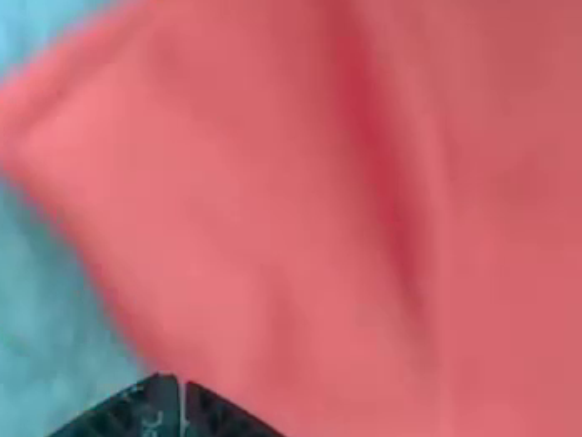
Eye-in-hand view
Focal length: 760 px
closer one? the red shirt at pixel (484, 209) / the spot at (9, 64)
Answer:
spot at (9, 64)
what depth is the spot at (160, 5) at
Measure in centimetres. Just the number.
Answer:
14.6
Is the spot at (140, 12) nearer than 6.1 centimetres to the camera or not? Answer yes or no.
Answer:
No.
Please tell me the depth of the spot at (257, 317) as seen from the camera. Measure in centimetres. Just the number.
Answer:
16.7
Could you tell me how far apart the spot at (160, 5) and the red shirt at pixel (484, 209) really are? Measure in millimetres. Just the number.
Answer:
86
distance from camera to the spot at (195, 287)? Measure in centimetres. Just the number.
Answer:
16.4
